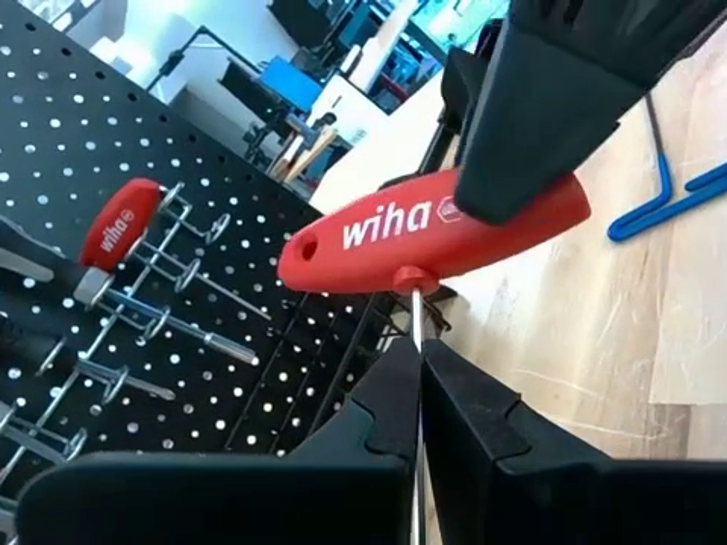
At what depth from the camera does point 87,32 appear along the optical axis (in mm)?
3746

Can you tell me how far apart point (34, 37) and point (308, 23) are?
13.485 feet

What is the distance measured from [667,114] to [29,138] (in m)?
0.43

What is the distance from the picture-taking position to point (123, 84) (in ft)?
1.22

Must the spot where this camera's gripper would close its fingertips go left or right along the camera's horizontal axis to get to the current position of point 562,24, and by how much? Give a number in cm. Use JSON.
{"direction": "right", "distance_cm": 2.4}

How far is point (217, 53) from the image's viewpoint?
3.86m

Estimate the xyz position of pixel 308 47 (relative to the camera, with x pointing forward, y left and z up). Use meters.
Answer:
(4.101, 0.460, 1.874)

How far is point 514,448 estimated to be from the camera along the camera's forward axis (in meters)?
0.06

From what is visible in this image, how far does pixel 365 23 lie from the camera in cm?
385.9

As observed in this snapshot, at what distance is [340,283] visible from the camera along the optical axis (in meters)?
0.13

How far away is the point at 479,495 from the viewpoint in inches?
2.50

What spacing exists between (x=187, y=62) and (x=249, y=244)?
13.225 ft

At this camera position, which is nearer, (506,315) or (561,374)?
(561,374)

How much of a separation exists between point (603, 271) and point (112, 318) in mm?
311

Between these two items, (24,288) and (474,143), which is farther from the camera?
(24,288)

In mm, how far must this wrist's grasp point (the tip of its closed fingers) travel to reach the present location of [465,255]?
26

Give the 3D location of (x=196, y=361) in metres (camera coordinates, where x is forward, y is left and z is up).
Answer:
(0.353, 0.120, -0.064)

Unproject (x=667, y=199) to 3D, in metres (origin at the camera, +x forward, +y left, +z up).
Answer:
(0.272, -0.172, 0.042)

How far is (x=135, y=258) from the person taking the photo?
1.123ft

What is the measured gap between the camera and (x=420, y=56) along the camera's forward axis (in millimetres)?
3675

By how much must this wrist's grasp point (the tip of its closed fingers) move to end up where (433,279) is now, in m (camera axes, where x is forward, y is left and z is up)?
(0.004, -0.004, 0.019)

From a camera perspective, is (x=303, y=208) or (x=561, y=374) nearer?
(x=561, y=374)

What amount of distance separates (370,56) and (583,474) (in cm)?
356.7

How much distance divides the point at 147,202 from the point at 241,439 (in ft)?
0.59

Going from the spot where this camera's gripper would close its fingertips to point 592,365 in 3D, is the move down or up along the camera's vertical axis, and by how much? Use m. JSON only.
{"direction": "down", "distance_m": 0.029}

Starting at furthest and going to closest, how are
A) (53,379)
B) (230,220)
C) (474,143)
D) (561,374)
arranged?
(230,220), (53,379), (561,374), (474,143)

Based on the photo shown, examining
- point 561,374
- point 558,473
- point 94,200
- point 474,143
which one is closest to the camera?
point 558,473
